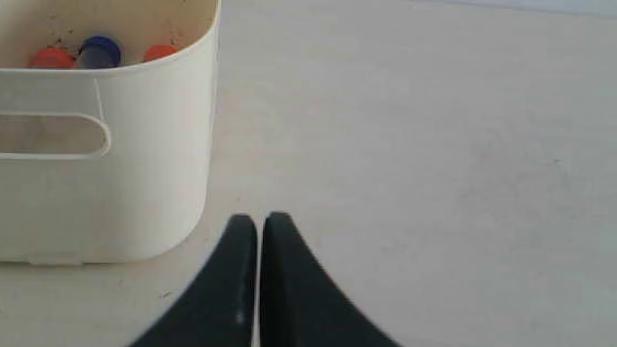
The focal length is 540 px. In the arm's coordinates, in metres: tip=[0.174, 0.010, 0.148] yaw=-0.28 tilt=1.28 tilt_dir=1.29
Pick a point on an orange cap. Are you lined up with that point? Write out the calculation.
Orange cap: pixel (53, 58)
Going straight down, the gripper lands: below the image
Offset right in the image ~ -0.175 m
Offset up in the image ~ 0.316 m
Image right, in the arm's axes = (cos(yaw), sin(yaw)) = (cos(-0.28), sin(-0.28)) = (0.961, -0.276)
Image up, in the arm's axes = (-sin(yaw), cos(yaw)) = (0.276, 0.961)
Move = offset right * image right + offset up * image up = -0.175 * (0.961, -0.276) + 0.316 * (0.276, 0.961) = (-0.081, 0.352) m
New position = tip + move = (0.174, 0.010) + (-0.081, 0.352) = (0.093, 0.362) m
Length of the move = sqrt((-0.081)**2 + 0.352**2) = 0.361 m
Lined up (within 0.02 m)? 0.361 >= 0.02, so no
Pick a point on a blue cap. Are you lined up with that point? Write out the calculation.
Blue cap: pixel (102, 44)
Going straight down, the gripper lands: below the image
Offset right in the image ~ -0.136 m
Offset up in the image ~ 0.333 m
Image right, in the arm's axes = (cos(yaw), sin(yaw)) = (cos(-0.28), sin(-0.28)) = (0.961, -0.276)
Image up, in the arm's axes = (-sin(yaw), cos(yaw)) = (0.276, 0.961)
Move = offset right * image right + offset up * image up = -0.136 * (0.961, -0.276) + 0.333 * (0.276, 0.961) = (-0.039, 0.358) m
New position = tip + move = (0.174, 0.010) + (-0.039, 0.358) = (0.135, 0.368) m
Length of the move = sqrt((-0.039)**2 + 0.358**2) = 0.360 m
Lined up (within 0.02 m)? 0.360 >= 0.02, so no
